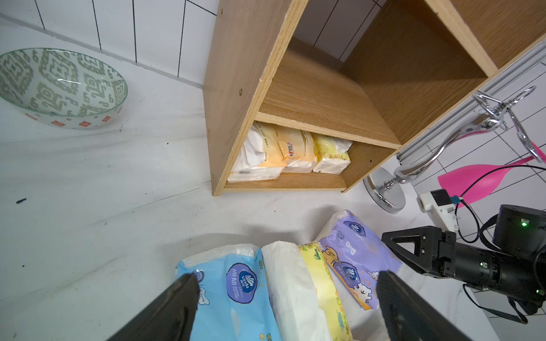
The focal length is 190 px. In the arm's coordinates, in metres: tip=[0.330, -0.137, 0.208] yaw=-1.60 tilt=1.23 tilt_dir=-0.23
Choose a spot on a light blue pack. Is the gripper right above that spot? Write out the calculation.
Light blue pack: pixel (234, 315)
Going straight down, the gripper lands at: (211, 313)
Offset right in the image ≈ 0.022 m
Offset up in the image ≈ 0.000 m
Image right, in the arm's axes = (cos(yaw), sin(yaw)) = (cos(-1.60), sin(-1.60)) = (-0.029, -1.000)
Image up, in the arm's axes = (-sin(yaw), cos(yaw)) = (1.000, -0.029)
Move = offset right * image right + offset up * image up = 0.022 * (-0.029, -1.000) + 0.000 * (1.000, -0.029) = (-0.001, -0.022) m
Target = tip + move = (0.330, -0.137) + (-0.001, -0.022) = (0.329, -0.159) m
Distance to move = sqrt((-0.001)^2 + (-0.022)^2) = 0.022 m
Lined up (within 0.02 m)? 0.022 >= 0.02, so no
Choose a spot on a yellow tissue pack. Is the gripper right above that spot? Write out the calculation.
Yellow tissue pack: pixel (330, 306)
Going straight down, the gripper lands at: (211, 313)
Offset right in the image ≈ 0.145 m
Offset up in the image ≈ 0.013 m
Image right, in the arm's axes = (cos(yaw), sin(yaw)) = (cos(-1.60), sin(-1.60)) = (-0.029, -1.000)
Image up, in the arm's axes = (-sin(yaw), cos(yaw)) = (1.000, -0.029)
Move = offset right * image right + offset up * image up = 0.145 * (-0.029, -1.000) + 0.013 * (1.000, -0.029) = (0.009, -0.145) m
Target = tip + move = (0.330, -0.137) + (0.009, -0.145) = (0.339, -0.282) m
Distance to move = sqrt(0.009^2 + (-0.145)^2) = 0.145 m
Lined up (within 0.02 m)? 0.145 >= 0.02, so no
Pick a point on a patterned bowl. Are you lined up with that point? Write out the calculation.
Patterned bowl: pixel (61, 87)
Going straight down, the gripper lands at: (211, 313)
Offset right in the image ≈ -0.258 m
Offset up in the image ≈ 0.237 m
Image right, in the arm's axes = (cos(yaw), sin(yaw)) = (cos(-1.60), sin(-1.60)) = (-0.029, -1.000)
Image up, in the arm's axes = (-sin(yaw), cos(yaw)) = (1.000, -0.029)
Move = offset right * image right + offset up * image up = -0.258 * (-0.029, -1.000) + 0.237 * (1.000, -0.029) = (0.244, 0.251) m
Target = tip + move = (0.330, -0.137) + (0.244, 0.251) = (0.574, 0.114) m
Distance to move = sqrt(0.244^2 + 0.251^2) = 0.350 m
Lined up (within 0.02 m)? 0.350 >= 0.02, so no
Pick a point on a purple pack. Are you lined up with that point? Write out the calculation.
Purple pack: pixel (357, 255)
Going straight down, the gripper lands at: (211, 313)
Offset right in the image ≈ 0.204 m
Offset up in the image ≈ 0.080 m
Image right, in the arm's axes = (cos(yaw), sin(yaw)) = (cos(-1.60), sin(-1.60)) = (-0.029, -1.000)
Image up, in the arm's axes = (-sin(yaw), cos(yaw)) = (1.000, -0.029)
Move = offset right * image right + offset up * image up = 0.204 * (-0.029, -1.000) + 0.080 * (1.000, -0.029) = (0.074, -0.206) m
Target = tip + move = (0.330, -0.137) + (0.074, -0.206) = (0.404, -0.343) m
Distance to move = sqrt(0.074^2 + (-0.206)^2) = 0.219 m
Lined up (within 0.02 m)? 0.219 >= 0.02, so no
